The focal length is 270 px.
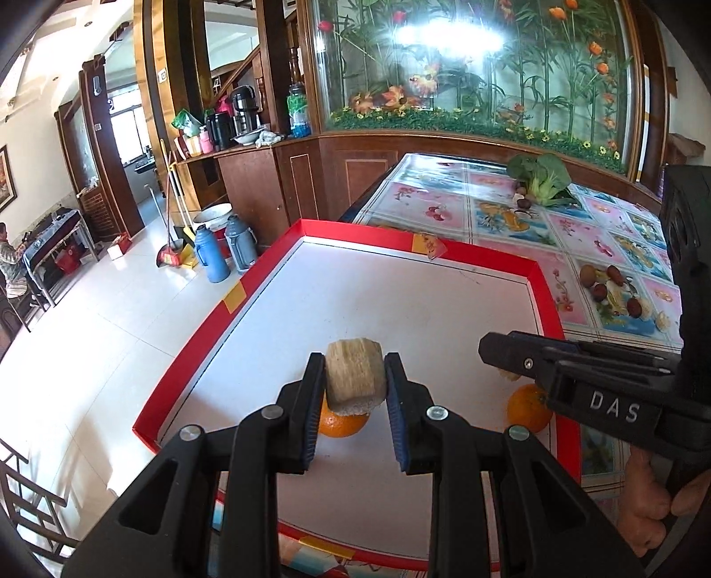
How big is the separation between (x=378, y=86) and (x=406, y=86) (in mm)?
135

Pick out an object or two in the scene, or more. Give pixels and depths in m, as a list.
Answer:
- orange (529, 409): 0.121 m
- red-rimmed white tray (541, 286): 0.205 m
- leafy green vegetable (540, 178): 0.362 m

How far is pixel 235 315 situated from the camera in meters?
0.203

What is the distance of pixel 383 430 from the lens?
0.143 m

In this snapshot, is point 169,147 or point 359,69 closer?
point 359,69

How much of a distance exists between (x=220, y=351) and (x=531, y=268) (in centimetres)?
28.6

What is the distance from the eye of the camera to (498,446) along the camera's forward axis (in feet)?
0.205

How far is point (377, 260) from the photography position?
265mm

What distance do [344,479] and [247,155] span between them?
4.802 feet

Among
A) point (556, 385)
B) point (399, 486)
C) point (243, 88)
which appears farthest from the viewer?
point (243, 88)

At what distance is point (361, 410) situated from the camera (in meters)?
0.109

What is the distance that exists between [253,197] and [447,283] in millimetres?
1428

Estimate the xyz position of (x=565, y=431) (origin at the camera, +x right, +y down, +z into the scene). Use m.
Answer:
(0.129, 0.084, 0.112)

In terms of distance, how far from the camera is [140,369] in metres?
1.045

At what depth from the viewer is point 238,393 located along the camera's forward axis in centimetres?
16.2

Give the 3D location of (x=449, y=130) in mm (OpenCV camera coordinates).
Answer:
(456, -769, 1071)

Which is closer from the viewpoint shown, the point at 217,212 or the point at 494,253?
the point at 494,253

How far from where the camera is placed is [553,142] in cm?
90.1
